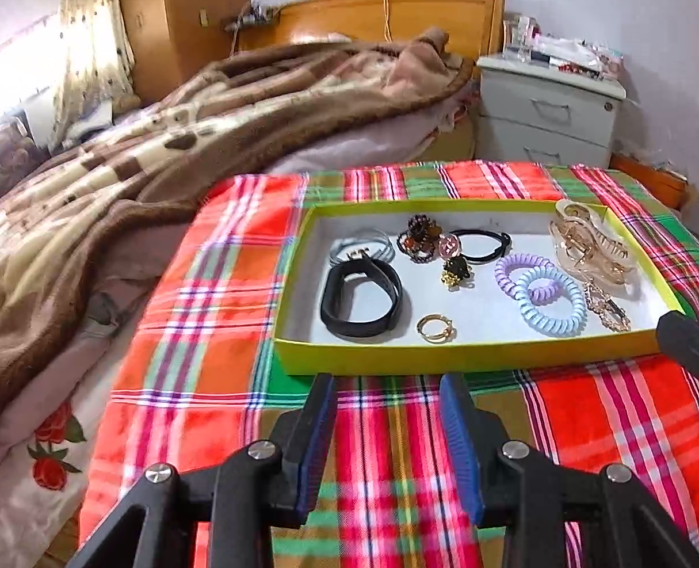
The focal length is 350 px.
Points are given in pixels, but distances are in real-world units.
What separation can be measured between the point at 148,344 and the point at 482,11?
1354mm

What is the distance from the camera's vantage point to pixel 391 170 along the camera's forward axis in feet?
1.316

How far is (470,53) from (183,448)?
136.0cm

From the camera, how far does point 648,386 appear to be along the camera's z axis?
16.3 centimetres

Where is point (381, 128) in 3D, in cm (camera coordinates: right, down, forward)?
(5.5, -29.4, 62.0)

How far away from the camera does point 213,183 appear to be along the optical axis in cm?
48.7

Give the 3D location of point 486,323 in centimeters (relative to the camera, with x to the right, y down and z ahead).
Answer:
(9.1, 2.6, 22.1)

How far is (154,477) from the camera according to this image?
66 mm

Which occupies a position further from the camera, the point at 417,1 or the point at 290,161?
the point at 417,1

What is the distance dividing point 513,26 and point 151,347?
43.68 inches

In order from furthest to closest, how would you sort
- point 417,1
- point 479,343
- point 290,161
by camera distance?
point 417,1 > point 290,161 > point 479,343

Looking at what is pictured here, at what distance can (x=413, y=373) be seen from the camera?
0.199m

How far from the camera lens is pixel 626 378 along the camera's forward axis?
172 mm

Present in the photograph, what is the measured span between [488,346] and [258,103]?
0.969 m

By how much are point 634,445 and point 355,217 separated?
273 millimetres

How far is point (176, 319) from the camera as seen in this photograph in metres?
0.257

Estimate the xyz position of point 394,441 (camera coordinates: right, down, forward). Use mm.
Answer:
(22, 83, 173)

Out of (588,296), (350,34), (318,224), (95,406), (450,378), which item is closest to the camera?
(450,378)

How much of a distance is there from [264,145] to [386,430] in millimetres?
491

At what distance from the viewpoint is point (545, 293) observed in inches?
8.88

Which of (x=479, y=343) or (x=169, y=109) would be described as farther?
(x=169, y=109)

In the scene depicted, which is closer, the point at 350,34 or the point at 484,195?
the point at 484,195

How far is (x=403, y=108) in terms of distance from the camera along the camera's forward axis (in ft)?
2.052
